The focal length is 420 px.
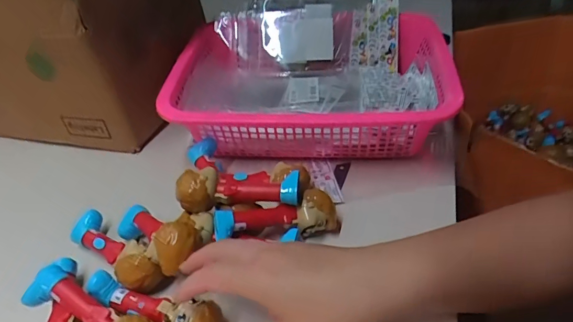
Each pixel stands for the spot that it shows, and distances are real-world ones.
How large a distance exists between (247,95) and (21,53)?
0.284 m

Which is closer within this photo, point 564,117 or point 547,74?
point 547,74

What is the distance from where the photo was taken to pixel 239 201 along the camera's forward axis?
1.386 feet

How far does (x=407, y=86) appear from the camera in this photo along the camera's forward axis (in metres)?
0.575

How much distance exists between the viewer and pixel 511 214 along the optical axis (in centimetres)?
34.9

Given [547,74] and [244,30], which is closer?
[244,30]

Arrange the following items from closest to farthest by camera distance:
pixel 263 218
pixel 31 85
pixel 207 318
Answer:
pixel 207 318, pixel 263 218, pixel 31 85

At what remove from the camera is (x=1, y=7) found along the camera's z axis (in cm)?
46.8

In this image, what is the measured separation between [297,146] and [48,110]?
334mm

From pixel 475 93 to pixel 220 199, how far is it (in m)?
0.908

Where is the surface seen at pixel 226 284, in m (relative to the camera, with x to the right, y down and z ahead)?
(-0.041, 0.085, 0.289)

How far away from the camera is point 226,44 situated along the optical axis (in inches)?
25.17

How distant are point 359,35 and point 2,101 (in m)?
0.512

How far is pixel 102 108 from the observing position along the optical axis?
53.2 cm

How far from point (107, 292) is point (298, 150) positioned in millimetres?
260

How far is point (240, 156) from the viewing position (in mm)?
536

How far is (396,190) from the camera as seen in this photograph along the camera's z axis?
48.7 centimetres

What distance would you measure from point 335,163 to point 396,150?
0.257ft

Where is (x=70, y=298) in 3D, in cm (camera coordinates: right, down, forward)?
(-18.4, 11.7, 35.9)

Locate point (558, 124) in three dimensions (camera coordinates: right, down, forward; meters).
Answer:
(0.791, -0.105, 1.197)

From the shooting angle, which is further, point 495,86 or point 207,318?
point 495,86

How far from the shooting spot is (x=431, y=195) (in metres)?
0.485

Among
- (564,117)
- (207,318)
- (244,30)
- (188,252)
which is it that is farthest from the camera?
(564,117)
